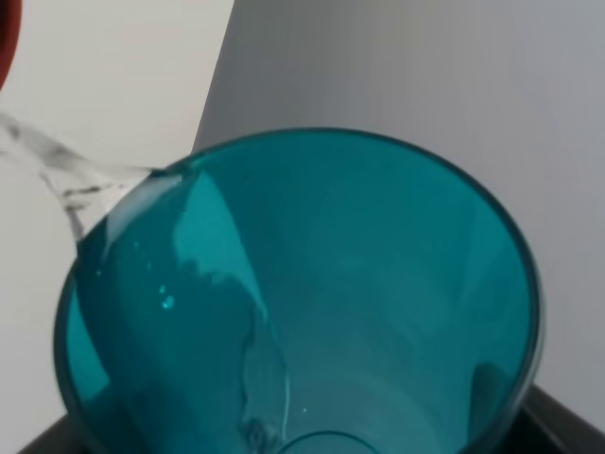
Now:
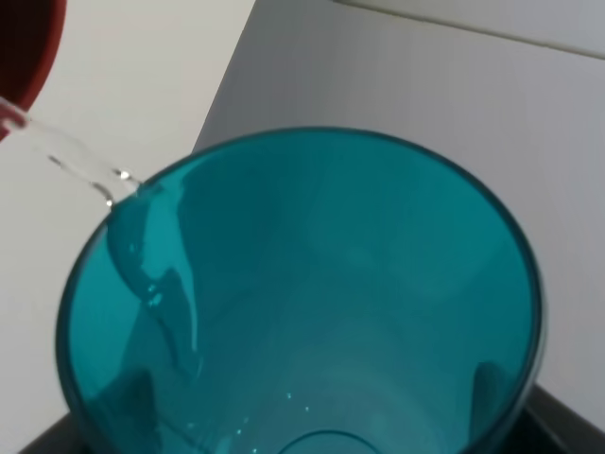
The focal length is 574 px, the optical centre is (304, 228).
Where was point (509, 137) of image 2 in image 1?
[523, 91]
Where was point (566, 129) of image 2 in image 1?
[582, 75]
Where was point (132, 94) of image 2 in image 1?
[129, 90]
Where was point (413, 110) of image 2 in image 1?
[420, 75]
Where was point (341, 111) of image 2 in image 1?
[346, 86]
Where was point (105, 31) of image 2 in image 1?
[93, 29]
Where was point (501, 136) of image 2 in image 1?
[514, 91]
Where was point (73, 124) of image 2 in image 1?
[72, 127]
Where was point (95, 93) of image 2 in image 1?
[90, 93]
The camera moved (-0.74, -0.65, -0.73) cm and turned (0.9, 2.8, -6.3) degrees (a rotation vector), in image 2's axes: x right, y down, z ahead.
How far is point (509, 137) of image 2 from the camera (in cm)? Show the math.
In image 1: (523, 91)
Lens distortion: small
Corrected for the turn = (523, 91) rotated by (-0.9, -2.8, 6.3) degrees = (504, 126)
Shift in y = 126 - 137 = -11 px
Pixels from centre = 126 - 228 = -102 px
Depth = (focal length * move down - pixels from centre * move ahead) / shift = (574 * (-0.65) - (-102) * (-0.73)) / (-11) = (-373.1 - 74.46) / (-11) = -447.56 / (-11) = 40.7 cm
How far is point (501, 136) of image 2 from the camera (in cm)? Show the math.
In image 1: (514, 91)
Lens distortion: small
Corrected for the turn = (514, 91) rotated by (-0.9, -2.8, 6.3) degrees = (495, 125)
Shift in y = 125 - 136 = -11 px
Pixels from centre = 125 - 228 = -103 px
Depth = (focal length * move down - pixels from centre * move ahead) / shift = (574 * (-0.65) - (-103) * (-0.73)) / (-11) = (-373.1 - 75.19) / (-11) = -448.29 / (-11) = 40.8 cm
